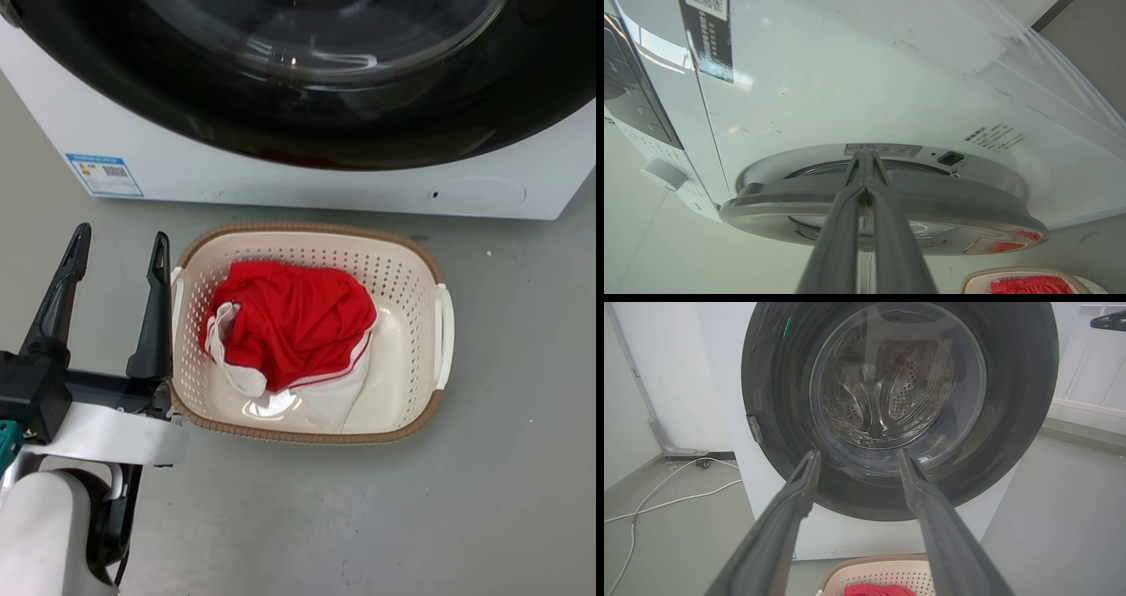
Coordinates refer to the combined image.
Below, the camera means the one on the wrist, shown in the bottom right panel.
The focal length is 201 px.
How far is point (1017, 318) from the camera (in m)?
0.263
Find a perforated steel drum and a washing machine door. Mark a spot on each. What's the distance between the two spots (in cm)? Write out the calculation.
Perforated steel drum: at (905, 392), depth ≈ 40.2 cm
Washing machine door: at (775, 404), depth ≈ 31.8 cm
Difference in the image plane ≈ 22.9 cm
Depth difference = 40.2 − 31.8 = 8.4 cm
Total distance = √(difference in the image plane² + depth difference²) = √(22.9² + 8.4²) = 24.4 cm
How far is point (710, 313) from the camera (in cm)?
27.6
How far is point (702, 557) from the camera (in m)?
0.592
